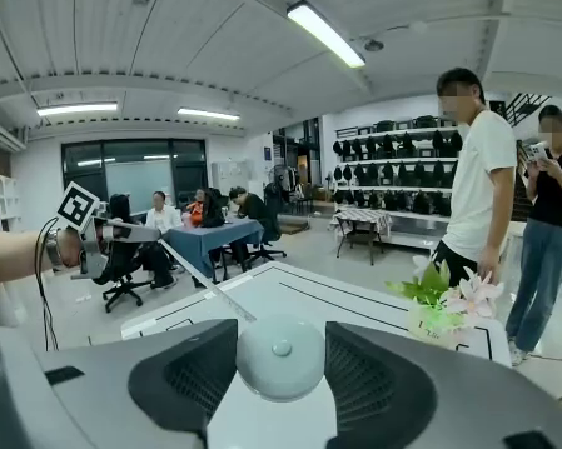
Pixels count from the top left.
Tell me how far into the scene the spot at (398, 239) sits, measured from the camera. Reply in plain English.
Close to 2.78 m.
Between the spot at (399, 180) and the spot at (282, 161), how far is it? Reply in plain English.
3.72 m or so.
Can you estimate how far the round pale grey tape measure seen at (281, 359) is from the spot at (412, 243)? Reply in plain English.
approx 3.36 m
